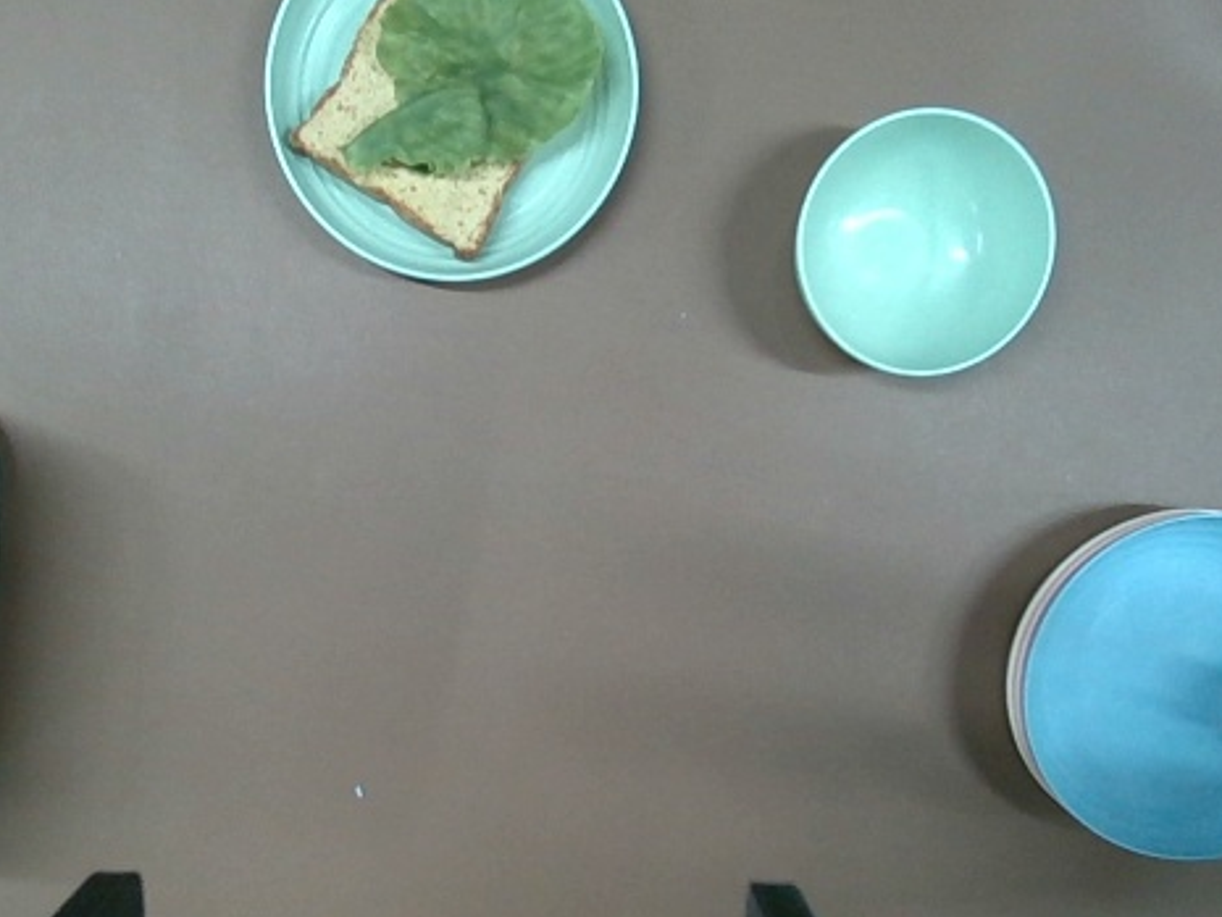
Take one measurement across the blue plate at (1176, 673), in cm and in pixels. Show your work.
Physical span ~ 20.3 cm
Edge pixels: (1176, 513), (1176, 857)
Apparent span = 857 - 513 = 344 px
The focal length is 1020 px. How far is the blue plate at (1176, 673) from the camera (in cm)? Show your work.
Distance from the camera = focal length * physical span / apparent span = 1020 * 20.3 / 344 = 60.2 cm
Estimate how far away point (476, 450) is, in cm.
58.7
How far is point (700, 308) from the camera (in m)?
0.576
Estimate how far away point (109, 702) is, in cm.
60.7
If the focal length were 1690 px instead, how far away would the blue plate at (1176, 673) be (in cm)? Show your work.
Distance from the camera = focal length * physical span / apparent span = 1690 * 20.3 / 344 = 99.7 cm
